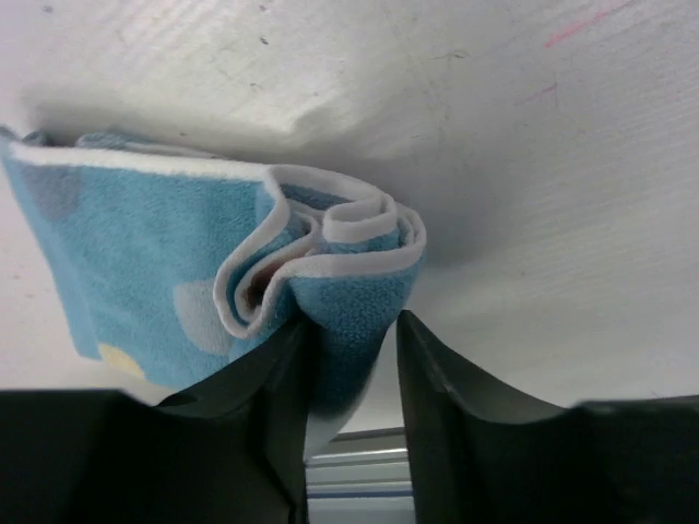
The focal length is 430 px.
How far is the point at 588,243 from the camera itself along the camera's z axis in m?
0.14

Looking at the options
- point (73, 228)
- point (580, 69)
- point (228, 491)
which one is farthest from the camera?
point (73, 228)

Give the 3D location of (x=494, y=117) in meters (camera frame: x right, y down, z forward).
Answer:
(0.039, -0.043, 0.121)

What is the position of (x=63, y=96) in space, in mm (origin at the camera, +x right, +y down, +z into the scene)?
(-100, -59, 144)

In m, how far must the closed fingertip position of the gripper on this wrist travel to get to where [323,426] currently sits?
0.04

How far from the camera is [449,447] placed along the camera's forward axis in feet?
0.22

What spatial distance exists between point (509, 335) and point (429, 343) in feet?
0.29

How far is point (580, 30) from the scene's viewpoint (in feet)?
0.34

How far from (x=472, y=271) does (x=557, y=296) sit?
0.112 feet

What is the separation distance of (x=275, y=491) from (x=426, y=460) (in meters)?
0.03

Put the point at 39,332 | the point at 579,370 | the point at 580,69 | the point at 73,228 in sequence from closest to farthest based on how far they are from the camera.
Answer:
the point at 580,69 < the point at 73,228 < the point at 579,370 < the point at 39,332

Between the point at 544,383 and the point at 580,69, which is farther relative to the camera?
the point at 544,383

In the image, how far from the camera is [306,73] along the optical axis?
0.12 meters

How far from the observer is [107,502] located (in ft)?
0.12

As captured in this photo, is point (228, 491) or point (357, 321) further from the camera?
point (357, 321)

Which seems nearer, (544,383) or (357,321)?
(357,321)

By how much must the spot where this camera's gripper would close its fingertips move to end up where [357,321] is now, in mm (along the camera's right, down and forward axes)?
(1, -3, -26)

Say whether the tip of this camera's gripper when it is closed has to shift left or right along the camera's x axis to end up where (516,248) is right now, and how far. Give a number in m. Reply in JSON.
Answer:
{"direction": "right", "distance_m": 0.057}

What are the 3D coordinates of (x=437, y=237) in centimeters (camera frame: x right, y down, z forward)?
(2.8, -1.1, 15.5)

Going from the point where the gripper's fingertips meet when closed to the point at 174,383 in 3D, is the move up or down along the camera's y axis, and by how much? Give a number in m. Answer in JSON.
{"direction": "down", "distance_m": 0.036}

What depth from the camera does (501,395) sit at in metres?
0.08

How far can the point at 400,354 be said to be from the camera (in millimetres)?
140

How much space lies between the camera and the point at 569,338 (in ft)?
0.58

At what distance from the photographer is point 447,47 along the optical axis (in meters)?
0.11

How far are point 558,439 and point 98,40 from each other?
0.514 ft

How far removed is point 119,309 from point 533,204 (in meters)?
0.17

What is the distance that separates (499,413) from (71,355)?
30.6cm
